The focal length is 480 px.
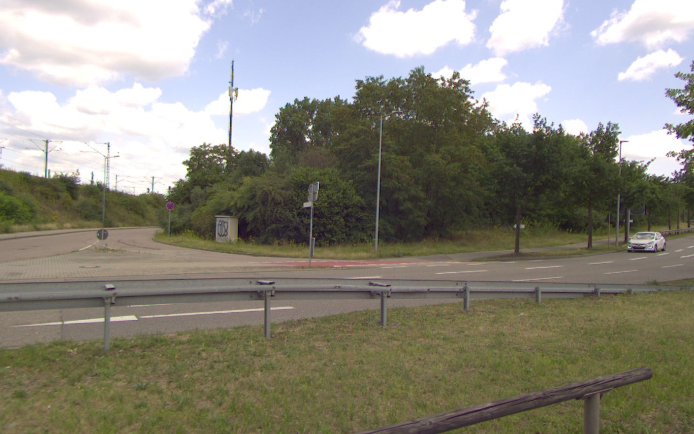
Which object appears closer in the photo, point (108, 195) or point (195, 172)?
point (195, 172)

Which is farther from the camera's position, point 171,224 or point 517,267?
point 171,224

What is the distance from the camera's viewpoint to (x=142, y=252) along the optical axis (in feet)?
76.4

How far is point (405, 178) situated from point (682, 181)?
1886 inches

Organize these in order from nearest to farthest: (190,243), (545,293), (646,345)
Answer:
1. (646,345)
2. (545,293)
3. (190,243)

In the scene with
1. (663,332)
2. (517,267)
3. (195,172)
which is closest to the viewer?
(663,332)

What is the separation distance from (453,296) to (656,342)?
16.0 ft

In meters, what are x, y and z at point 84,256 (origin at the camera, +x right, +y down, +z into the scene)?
(-11.50, 1.68, 20.42)

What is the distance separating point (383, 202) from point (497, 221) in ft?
61.9

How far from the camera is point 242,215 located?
3858 cm

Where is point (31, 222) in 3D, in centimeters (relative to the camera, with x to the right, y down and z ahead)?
(-2610, 42, 3835)

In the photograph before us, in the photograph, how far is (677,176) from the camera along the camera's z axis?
74224 millimetres

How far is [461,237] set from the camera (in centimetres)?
3678

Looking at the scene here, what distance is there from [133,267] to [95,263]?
2156 mm

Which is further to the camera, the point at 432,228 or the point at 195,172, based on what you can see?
the point at 195,172

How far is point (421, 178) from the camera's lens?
40.4 m

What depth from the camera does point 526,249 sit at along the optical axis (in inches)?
1239

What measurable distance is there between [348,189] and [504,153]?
419 inches

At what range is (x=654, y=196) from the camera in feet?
182

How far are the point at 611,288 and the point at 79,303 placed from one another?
36.4 ft

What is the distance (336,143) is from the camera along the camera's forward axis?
41.6 m

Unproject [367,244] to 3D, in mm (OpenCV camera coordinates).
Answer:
(1318, 1732, 31540)

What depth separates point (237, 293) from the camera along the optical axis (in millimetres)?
6666
